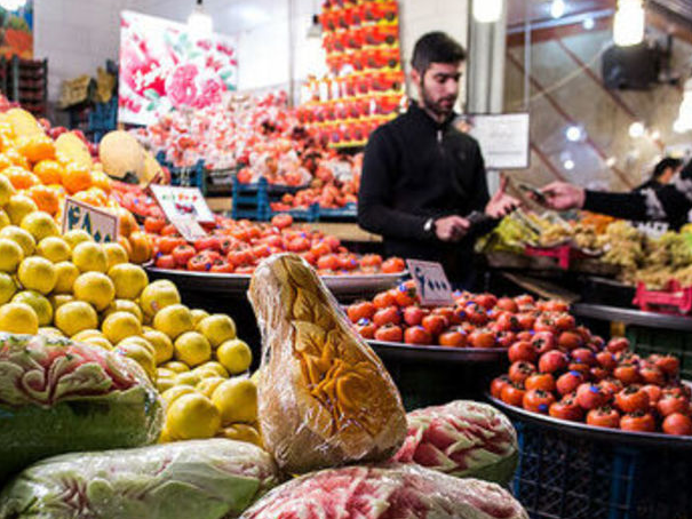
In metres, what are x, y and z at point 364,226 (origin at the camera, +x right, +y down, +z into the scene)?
(0.09, -0.18, 3.66)

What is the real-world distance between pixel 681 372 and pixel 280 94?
509 cm

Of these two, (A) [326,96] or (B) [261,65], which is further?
(B) [261,65]

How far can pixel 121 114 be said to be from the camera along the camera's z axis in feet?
19.3

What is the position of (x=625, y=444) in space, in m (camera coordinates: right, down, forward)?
(0.84, 0.56, 2.13)

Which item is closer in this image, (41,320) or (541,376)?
(41,320)

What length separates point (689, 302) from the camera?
417 cm

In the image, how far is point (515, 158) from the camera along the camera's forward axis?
5.48m

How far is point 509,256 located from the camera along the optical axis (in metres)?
4.45

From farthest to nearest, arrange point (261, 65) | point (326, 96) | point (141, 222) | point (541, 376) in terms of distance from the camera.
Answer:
point (261, 65) > point (326, 96) > point (141, 222) > point (541, 376)

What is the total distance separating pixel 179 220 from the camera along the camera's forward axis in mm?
3156

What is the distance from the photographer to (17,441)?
2.84 feet

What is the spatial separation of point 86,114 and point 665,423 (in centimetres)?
831

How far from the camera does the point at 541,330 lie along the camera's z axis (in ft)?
8.70

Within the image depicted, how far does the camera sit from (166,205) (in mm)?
3217

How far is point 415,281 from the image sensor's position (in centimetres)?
258

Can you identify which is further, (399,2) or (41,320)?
(399,2)

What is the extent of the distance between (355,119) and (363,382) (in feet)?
18.7

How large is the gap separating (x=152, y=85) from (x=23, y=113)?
2586 millimetres

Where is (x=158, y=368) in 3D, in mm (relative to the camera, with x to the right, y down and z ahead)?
(-457, 266, 1574)

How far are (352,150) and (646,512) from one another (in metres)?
5.09

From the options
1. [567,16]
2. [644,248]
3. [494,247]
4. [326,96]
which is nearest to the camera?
[494,247]

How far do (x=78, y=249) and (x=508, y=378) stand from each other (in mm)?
1556
